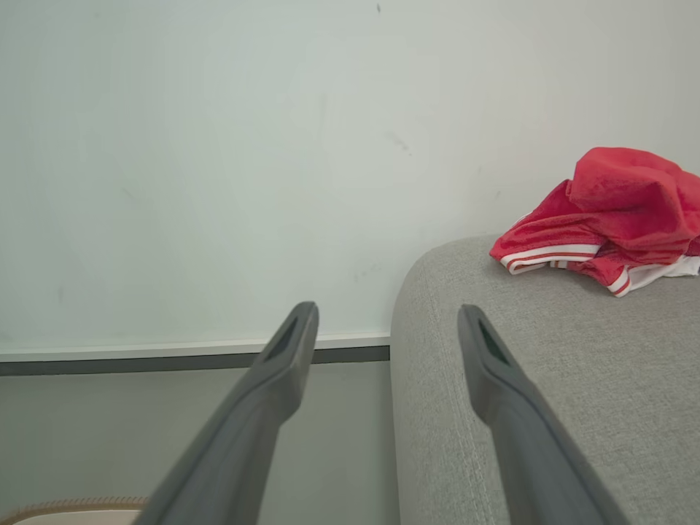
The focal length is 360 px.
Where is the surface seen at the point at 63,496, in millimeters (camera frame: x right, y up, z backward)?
(-444, -360, -544)

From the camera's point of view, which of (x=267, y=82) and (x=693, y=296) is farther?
(x=267, y=82)

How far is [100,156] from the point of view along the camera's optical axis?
22.62 inches

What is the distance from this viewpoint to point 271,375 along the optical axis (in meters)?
0.08

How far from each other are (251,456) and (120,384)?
2.779ft

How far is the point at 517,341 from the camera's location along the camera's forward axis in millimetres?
260

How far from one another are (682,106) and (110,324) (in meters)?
1.05

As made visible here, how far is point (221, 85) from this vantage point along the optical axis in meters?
0.52

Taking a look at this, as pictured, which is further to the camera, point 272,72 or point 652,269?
point 272,72

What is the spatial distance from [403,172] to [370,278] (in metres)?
0.20

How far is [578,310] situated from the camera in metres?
0.27

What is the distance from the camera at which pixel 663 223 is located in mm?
238

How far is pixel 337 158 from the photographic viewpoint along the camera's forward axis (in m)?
0.55

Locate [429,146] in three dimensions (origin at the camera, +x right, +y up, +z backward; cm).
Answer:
(11.9, 17.3, -53.5)

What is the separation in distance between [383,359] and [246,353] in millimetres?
279

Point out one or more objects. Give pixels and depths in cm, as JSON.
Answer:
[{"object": "grey seat", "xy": [655, 379], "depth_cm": 19.6}]

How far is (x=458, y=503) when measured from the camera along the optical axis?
194mm

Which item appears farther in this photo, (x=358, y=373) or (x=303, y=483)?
(x=358, y=373)
